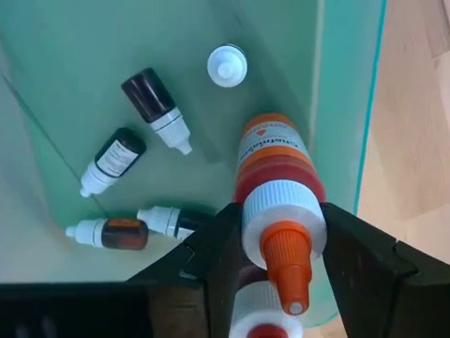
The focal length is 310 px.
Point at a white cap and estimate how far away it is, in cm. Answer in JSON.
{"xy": [226, 64], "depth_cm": 13.6}
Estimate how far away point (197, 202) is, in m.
0.20
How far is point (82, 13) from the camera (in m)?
0.16
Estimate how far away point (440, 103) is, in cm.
17.9
